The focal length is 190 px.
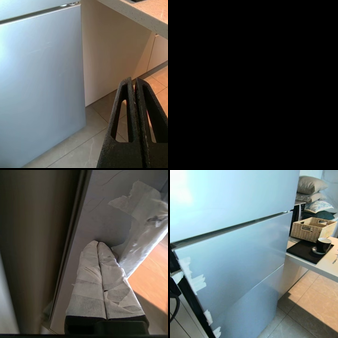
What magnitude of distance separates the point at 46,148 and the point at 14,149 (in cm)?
19.1

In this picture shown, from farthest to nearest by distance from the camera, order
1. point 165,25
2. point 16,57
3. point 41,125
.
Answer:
point 41,125 > point 16,57 > point 165,25

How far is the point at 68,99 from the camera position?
0.97 meters

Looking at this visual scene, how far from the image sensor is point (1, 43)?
64.0cm

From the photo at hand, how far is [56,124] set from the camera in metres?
1.02

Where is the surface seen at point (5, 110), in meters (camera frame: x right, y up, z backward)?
(-0.294, -0.101, -0.791)

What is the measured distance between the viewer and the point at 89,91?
1.16 metres

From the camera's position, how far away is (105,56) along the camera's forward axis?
1.07 m

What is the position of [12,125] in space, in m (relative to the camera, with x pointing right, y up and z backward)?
(-0.291, -0.176, -0.858)

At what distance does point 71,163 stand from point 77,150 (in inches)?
3.40

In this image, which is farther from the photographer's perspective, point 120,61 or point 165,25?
point 120,61

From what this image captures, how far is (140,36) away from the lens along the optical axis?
1147mm

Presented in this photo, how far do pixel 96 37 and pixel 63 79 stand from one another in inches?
10.43

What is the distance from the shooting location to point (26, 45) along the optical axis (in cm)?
68.9

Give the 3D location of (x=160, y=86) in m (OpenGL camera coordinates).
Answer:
(0.606, -0.018, -1.444)

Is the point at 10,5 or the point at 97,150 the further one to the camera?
the point at 97,150

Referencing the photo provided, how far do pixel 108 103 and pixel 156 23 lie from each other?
0.90 meters

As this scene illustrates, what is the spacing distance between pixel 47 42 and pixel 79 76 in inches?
10.06

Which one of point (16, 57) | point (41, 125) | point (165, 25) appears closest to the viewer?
point (165, 25)

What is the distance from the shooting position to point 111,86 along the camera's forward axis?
1.27m

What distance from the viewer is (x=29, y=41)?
68.8 cm

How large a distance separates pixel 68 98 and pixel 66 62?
0.678 ft
